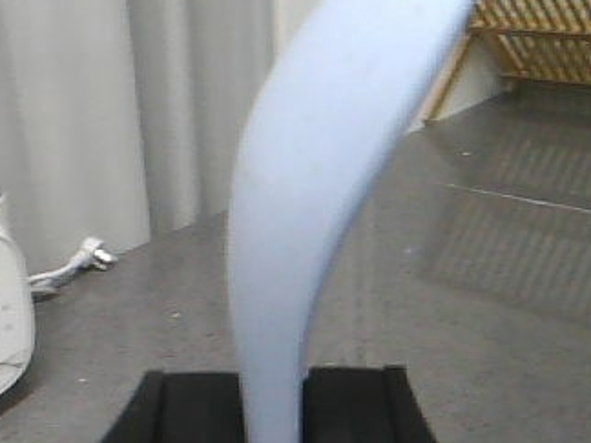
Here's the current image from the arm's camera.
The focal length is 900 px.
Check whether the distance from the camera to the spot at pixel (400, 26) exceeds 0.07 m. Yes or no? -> Yes.
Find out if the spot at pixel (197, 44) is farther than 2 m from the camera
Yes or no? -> No.
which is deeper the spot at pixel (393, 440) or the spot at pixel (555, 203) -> The spot at pixel (555, 203).
